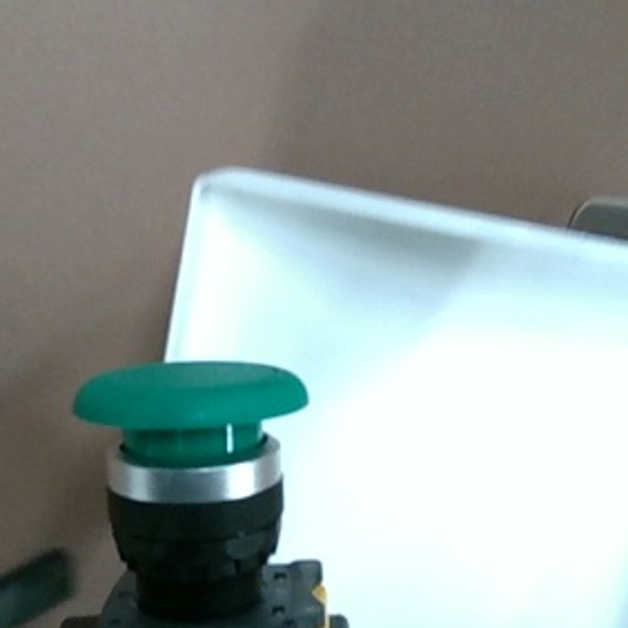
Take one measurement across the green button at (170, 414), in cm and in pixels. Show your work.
Actual size ≈ 3.4 cm
Opposite edges: (79, 414), (281, 414)
Apparent size = 281 - 79 = 202 px
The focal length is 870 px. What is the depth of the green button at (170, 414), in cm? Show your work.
Distance = focal length × actual size / apparent size = 870 × 3.4 / 202 = 14.6 cm
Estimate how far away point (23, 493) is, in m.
0.334
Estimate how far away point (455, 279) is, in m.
0.303
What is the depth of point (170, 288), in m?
0.326
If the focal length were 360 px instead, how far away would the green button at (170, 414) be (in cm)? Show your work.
Distance = focal length × actual size / apparent size = 360 × 3.4 / 202 = 6.1 cm
